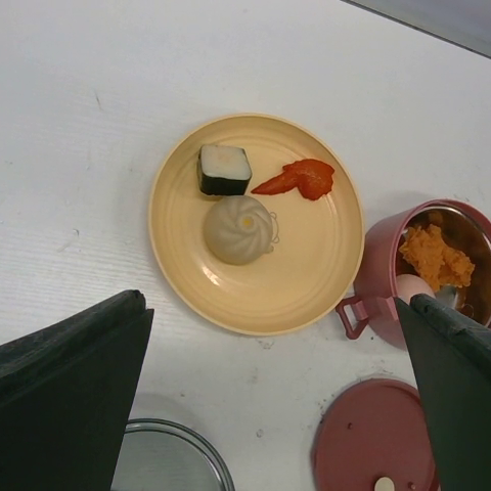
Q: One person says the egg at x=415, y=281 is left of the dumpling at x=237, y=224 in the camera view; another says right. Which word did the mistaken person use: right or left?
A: left
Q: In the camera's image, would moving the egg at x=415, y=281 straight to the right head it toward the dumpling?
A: no
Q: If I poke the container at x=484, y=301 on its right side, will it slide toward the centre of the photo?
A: yes
